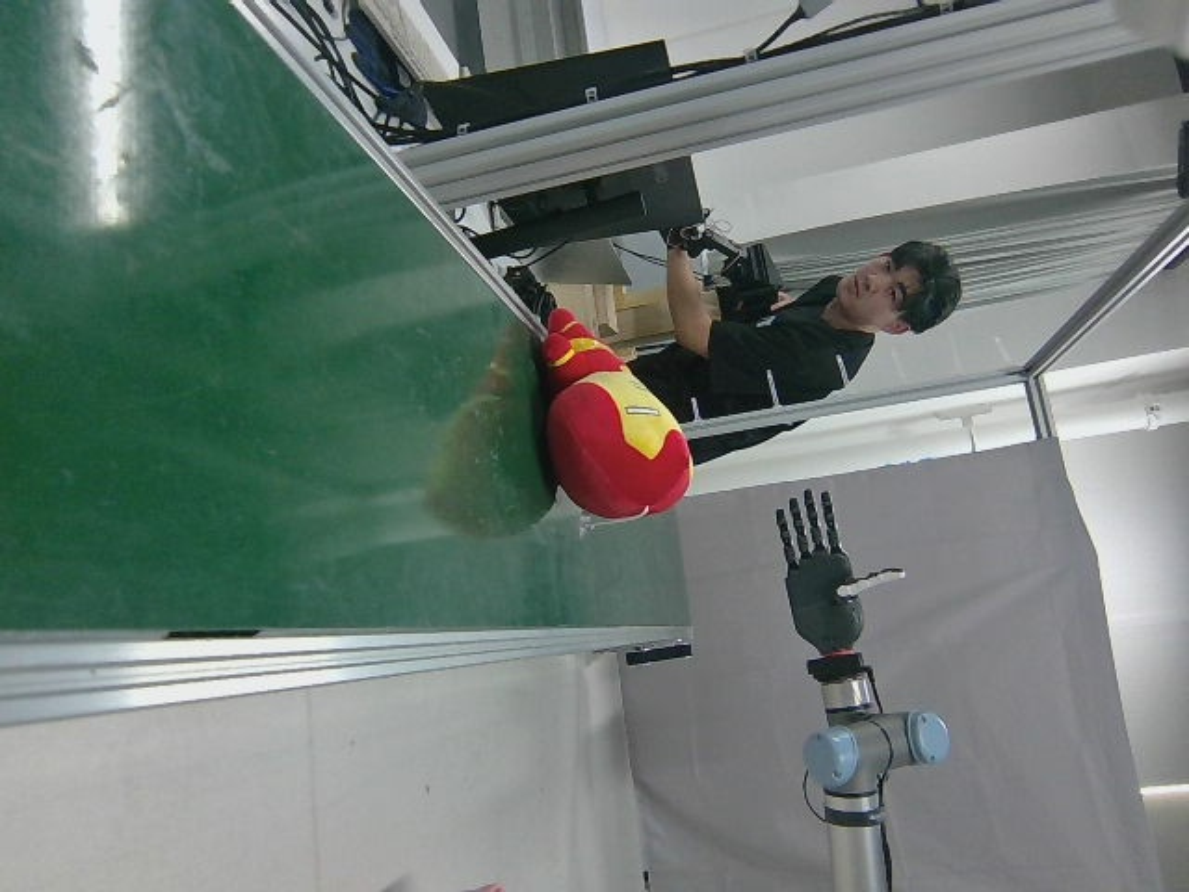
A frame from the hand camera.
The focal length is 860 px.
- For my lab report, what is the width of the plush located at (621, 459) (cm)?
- 10.1 cm
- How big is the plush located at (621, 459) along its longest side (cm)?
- 15.5 cm
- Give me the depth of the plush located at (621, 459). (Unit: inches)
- 27.0 in
